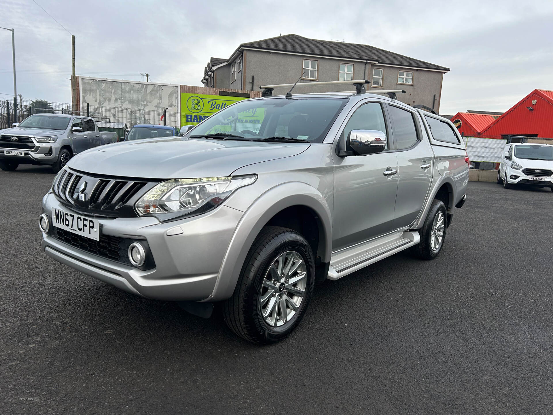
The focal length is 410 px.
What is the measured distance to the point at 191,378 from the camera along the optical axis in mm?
2387

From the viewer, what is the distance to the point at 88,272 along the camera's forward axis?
8.32 feet

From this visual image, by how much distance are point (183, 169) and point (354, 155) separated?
4.97 ft

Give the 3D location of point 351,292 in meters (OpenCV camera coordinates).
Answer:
(0.71, 0.79, 3.88)

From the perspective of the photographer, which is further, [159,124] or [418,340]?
[159,124]

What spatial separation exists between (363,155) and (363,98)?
0.62 metres

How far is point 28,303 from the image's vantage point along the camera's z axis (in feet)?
10.5

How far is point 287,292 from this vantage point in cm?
291

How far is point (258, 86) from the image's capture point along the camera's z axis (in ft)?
97.9

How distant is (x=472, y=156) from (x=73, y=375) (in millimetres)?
21490

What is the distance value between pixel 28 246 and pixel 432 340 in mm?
4256

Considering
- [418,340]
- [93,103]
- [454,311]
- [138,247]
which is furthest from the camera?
[93,103]

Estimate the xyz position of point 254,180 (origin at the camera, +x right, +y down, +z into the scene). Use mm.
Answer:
(-136, -166, 2529)

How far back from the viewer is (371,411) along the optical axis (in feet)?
7.16

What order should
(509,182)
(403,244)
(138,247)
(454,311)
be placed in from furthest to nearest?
(509,182) → (403,244) → (454,311) → (138,247)

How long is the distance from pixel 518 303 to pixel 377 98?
232cm

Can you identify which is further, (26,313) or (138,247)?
(26,313)

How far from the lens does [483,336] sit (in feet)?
10.2

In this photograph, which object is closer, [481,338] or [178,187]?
[178,187]

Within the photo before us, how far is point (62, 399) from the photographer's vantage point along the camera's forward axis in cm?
211

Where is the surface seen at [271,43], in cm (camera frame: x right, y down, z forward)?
(-35, -1222, 3077)

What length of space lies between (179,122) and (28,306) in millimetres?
22217

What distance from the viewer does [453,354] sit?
281 cm
